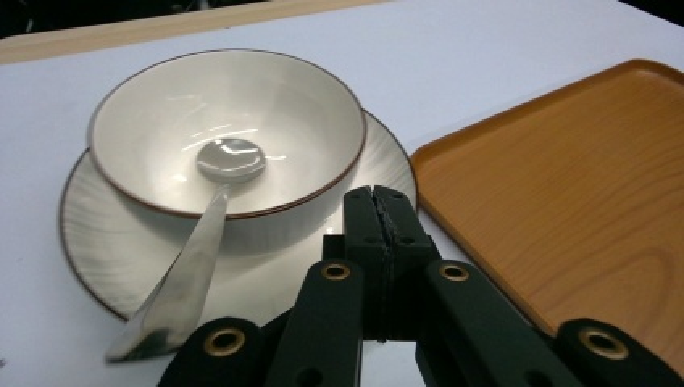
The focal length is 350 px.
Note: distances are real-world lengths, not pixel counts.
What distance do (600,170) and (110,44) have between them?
461 millimetres

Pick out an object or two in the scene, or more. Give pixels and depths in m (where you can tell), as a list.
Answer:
- metal spoon [204,237]
- plate [81,234]: 0.163 m
- bowl [226,128]: 0.203 m

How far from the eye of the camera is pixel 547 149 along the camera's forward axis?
0.924ft

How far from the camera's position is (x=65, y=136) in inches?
9.38

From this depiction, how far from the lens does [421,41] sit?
38.8 cm

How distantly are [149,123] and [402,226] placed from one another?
144 millimetres

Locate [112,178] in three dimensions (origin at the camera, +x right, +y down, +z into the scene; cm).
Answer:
(-8.5, -0.6, 12.9)

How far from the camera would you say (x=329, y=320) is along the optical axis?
2.31 inches

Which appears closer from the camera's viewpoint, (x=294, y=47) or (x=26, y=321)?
(x=26, y=321)

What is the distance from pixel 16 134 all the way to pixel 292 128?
193 mm

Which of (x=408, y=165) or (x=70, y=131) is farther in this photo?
(x=70, y=131)

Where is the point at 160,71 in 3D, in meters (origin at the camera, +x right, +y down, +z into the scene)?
(-0.090, -0.061, 0.173)

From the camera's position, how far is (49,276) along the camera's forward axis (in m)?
0.177

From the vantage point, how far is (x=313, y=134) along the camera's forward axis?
195 mm

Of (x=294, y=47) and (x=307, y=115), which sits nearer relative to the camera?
(x=307, y=115)

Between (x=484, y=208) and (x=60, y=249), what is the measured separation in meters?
0.251

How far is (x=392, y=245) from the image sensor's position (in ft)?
0.269

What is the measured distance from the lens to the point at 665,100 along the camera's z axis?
1.169ft
